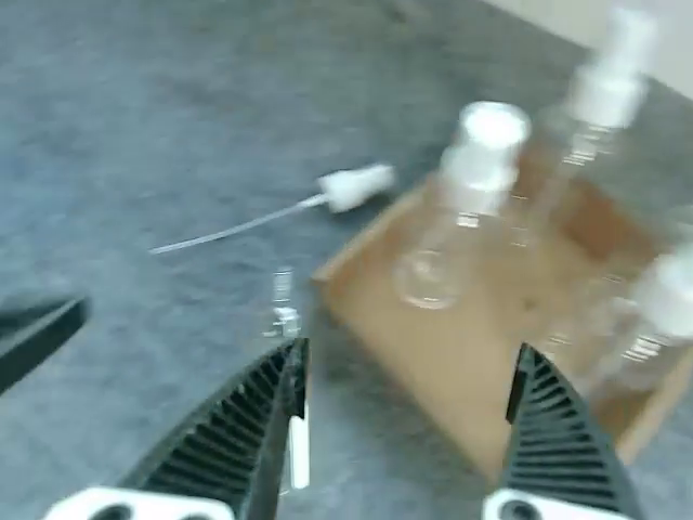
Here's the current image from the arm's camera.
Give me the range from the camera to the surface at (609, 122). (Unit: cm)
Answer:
19.8
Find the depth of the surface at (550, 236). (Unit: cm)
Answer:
29.7
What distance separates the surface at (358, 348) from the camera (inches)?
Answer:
10.4
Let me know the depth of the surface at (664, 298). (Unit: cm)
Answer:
16.2
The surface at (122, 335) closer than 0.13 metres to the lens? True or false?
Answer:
False
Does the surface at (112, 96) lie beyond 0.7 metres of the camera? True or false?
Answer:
False
